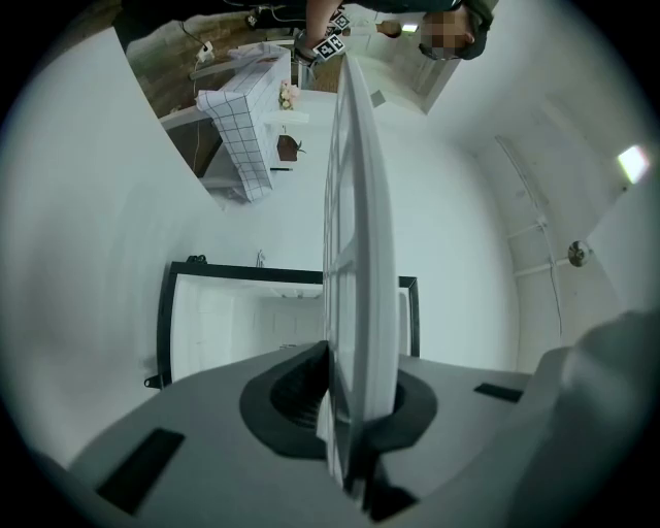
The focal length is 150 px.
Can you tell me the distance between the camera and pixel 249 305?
404mm

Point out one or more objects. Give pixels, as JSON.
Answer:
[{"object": "shelf", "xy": [355, 308]}]

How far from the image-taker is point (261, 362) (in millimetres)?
74

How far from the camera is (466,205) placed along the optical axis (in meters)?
1.097

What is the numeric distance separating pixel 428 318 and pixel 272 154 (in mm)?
1346

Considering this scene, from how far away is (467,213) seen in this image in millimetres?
1073

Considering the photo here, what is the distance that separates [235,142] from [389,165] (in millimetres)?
1045

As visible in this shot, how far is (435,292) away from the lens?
86.0cm

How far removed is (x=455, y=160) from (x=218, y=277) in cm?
221.2

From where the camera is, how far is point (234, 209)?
0.893 metres

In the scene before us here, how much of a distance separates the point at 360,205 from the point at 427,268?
1.027 meters

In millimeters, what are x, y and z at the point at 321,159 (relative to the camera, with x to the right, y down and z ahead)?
(-68, -826, 1072)

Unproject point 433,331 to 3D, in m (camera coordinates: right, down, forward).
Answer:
(0.628, 0.401, 0.805)

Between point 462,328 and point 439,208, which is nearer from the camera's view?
point 462,328

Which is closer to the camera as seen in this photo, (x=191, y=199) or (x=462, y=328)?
(x=191, y=199)

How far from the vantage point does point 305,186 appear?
98.8cm

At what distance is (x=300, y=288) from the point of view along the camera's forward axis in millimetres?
242

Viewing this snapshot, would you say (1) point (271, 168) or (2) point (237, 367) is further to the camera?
(1) point (271, 168)
